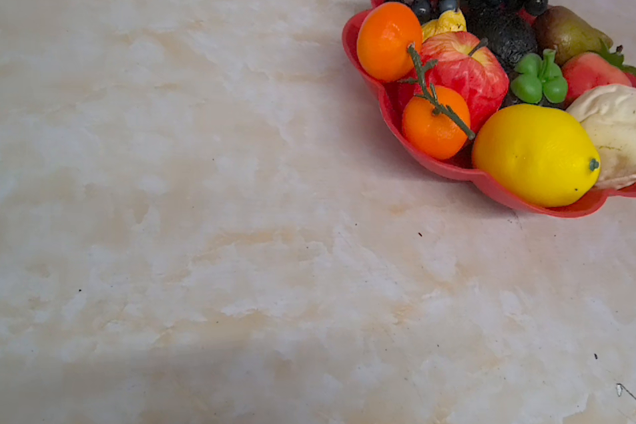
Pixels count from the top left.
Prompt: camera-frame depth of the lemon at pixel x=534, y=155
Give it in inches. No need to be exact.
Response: ~10 in.

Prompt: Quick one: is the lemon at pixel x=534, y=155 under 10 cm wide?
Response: Yep.

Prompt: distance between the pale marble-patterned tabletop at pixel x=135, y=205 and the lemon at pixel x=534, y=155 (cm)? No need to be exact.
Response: ~23 cm.

